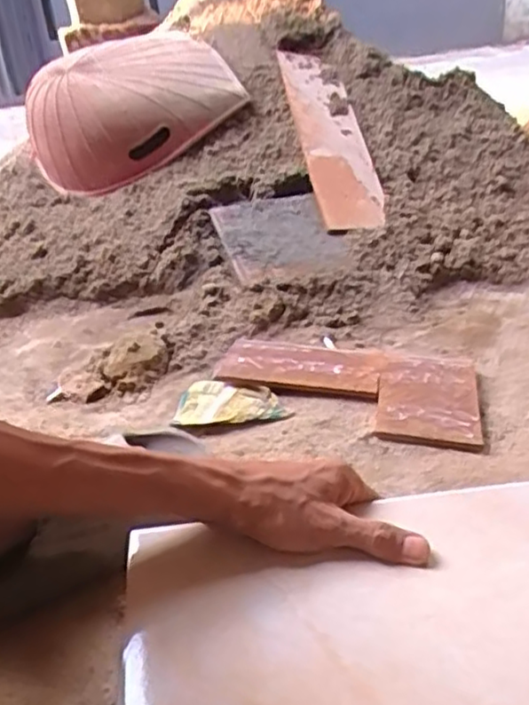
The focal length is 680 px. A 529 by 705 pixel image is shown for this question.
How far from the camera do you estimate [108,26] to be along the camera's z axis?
2.073 meters

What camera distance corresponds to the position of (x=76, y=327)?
40.51 inches

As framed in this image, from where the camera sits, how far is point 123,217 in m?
1.122

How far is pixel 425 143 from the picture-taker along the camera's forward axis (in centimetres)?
117.6

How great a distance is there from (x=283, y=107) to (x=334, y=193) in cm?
22.5

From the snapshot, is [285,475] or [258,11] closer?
[285,475]

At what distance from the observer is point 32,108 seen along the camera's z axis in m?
1.268

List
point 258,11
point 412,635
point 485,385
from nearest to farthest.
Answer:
1. point 412,635
2. point 485,385
3. point 258,11

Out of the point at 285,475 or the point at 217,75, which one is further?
the point at 217,75

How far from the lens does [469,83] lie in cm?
132.7

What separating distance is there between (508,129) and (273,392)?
776mm

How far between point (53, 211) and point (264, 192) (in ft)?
1.243

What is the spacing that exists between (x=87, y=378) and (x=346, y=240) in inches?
17.11

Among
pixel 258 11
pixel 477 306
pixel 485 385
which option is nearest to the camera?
pixel 485 385

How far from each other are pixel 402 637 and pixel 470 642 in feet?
0.131

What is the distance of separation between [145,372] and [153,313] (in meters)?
0.177

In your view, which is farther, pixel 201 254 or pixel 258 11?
pixel 258 11

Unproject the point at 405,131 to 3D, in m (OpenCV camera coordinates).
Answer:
(0.256, -0.402, 1.229)

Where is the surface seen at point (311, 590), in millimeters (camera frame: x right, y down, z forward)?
(30, 155, 437)

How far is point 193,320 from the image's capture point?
3.055ft

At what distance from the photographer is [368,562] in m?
0.453

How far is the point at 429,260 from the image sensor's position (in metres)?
1.021

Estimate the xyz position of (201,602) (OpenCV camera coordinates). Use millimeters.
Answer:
(-41, 162, 437)
